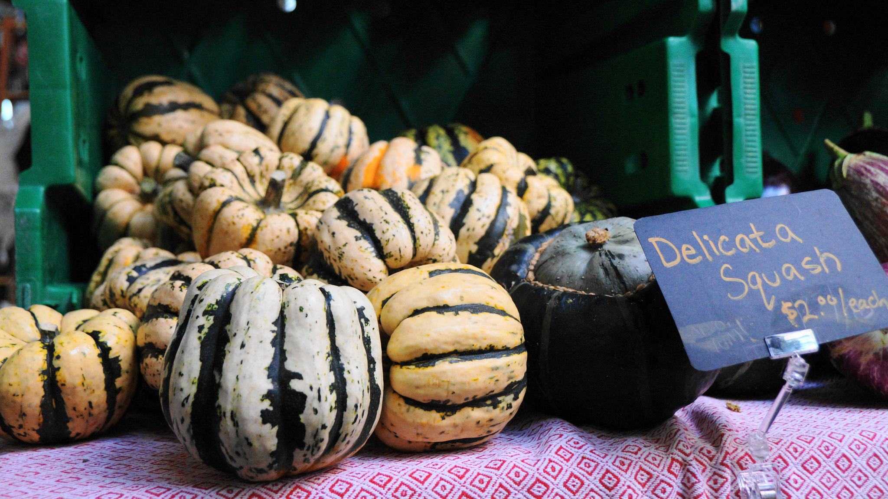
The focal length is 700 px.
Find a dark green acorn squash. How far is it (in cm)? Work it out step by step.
Position in the image: (598, 328)
Edge pixels: (541, 234), (654, 424)
Span in the image = √((654 - 541)² + (424 - 234)²) = 221 px
Physical span ≈ 13.8 cm
Distance from the camera = focal length × physical span / span in the image = 700 × 13.8 / 221 = 43.7 cm
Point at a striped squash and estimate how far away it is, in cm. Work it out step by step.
Position in the image: (272, 374)
Edge pixels: (163, 370), (380, 377)
Span in the image = √((380 - 163)² + (377 - 370)²) = 217 px
Physical span ≈ 10.9 cm
Distance from the camera = focal length × physical span / span in the image = 700 × 10.9 / 217 = 35.2 cm
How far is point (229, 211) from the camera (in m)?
0.56
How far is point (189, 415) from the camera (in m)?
0.34
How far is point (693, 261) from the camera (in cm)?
40.0
